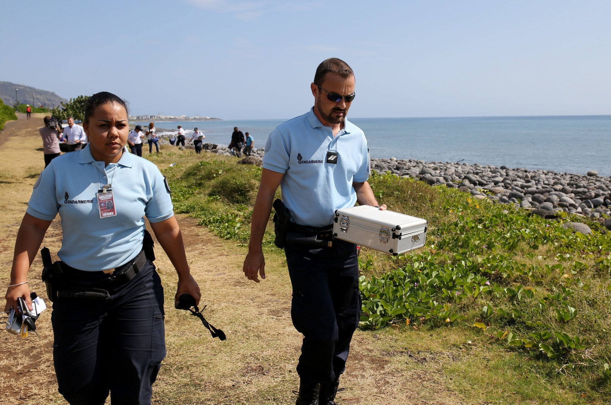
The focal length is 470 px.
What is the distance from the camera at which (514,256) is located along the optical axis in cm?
602

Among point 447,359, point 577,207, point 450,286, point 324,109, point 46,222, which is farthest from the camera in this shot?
point 577,207

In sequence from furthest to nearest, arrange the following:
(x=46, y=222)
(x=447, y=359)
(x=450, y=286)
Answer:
(x=450, y=286), (x=447, y=359), (x=46, y=222)

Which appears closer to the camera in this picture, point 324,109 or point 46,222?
point 46,222

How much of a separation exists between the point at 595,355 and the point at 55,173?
3759mm

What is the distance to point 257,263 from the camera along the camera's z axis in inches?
116

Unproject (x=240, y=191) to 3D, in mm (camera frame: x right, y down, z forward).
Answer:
(-1398, -248, 10219)

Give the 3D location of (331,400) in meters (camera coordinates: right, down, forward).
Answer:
(0.17, 1.29, 3.10)

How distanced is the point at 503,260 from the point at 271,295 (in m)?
2.66

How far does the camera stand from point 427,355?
3.77 m

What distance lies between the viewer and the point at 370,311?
4402 millimetres

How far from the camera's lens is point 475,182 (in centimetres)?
1872

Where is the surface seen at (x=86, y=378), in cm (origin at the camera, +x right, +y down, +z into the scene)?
(-105, 84, 227)

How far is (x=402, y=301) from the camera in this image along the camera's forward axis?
446 centimetres

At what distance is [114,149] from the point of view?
7.78ft

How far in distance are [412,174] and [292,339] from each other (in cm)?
1542

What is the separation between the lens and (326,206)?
2.92m

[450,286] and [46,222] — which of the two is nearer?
[46,222]

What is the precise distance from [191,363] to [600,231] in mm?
9091

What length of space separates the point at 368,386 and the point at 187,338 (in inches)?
64.8

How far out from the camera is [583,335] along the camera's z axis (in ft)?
12.3

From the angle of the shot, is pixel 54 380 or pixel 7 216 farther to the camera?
pixel 7 216

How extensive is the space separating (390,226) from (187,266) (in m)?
1.18
